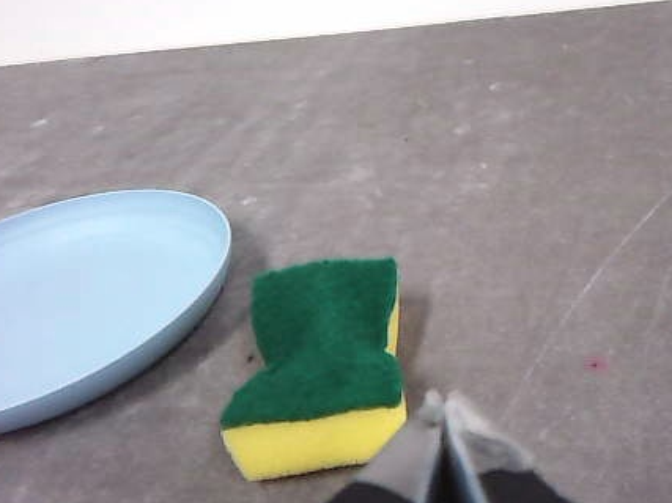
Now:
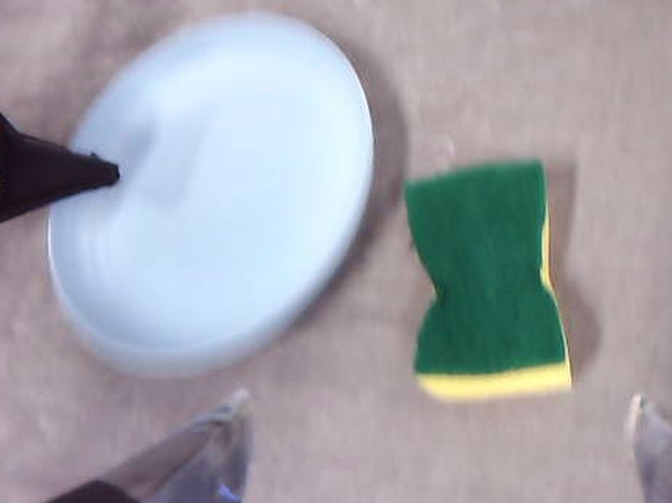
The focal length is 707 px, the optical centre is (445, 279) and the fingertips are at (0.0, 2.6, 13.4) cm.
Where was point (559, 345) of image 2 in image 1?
[395, 385]
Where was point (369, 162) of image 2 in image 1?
[217, 278]
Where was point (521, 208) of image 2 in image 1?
[371, 286]
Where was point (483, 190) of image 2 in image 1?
[334, 273]
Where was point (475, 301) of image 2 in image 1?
[308, 353]
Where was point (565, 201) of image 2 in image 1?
[418, 320]
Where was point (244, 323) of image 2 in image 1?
[27, 398]
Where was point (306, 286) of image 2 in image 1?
[108, 368]
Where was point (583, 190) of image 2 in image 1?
[435, 311]
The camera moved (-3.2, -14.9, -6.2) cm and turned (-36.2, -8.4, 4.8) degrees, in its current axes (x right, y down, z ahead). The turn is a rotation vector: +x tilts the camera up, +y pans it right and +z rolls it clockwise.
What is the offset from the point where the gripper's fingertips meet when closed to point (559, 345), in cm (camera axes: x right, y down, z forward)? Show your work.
Same point in image 1: (395, 385)
Lens distortion: small
Without the rotation = (395, 385) rotated by (36.2, 8.4, -4.8) degrees = (492, -93)
Shift in y = -93 - 345 = -438 px
Pixels from centre = -93 - 279 = -372 px
Depth = (focal length * move down - pixels from centre * move ahead) / shift = (707 * (-14.9) - (-372) * (-6.2)) / (-438) = (-10534.3 - 2306.4) / (-438) = -12840.7 / (-438) = 29.3 cm
Right of the camera = (x - centre x) * depth / focal length = (559 - 445) * 29.3 / 707 = 4.7 cm
Down from the camera = (y - centre y) * depth / focal length = (345 - 279) * 29.3 / 707 = 2.7 cm
From the fingertips = (right, down, depth) - fingertips = (4.7, 2.7, 29.3) - (0.0, 2.6, 13.4) = (4.7, 0.1, 15.9) cm
Between the fingers? no
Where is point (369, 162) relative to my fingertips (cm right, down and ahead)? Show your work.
Same point in image 1: (217, 278)
Lens distortion: small
Without the rotation = (217, 278) rotated by (36.2, 8.4, -4.8) degrees = (272, -208)
Shift in y = -208 - 162 = -370 px
Pixels from centre = -208 - 279 = -487 px
Depth = (focal length * move down - pixels from centre * move ahead) / shift = (707 * (-14.9) - (-487) * (-6.2)) / (-370) = (-10534.3 - 3019.4) / (-370) = -13553.7 / (-370) = 36.6 cm
Right of the camera = (x - centre x) * depth / focal length = (369 - 445) * 36.6 / 707 = -3.9 cm
Down from the camera = (y - centre y) * depth / focal length = (162 - 279) * 36.6 / 707 = -6.1 cm
From the fingertips = (right, down, depth) - fingertips = (-3.9, -6.1, 36.6) - (0.0, 2.6, 13.4) = (-3.9, -8.7, 23.2) cm
Between the fingers? no
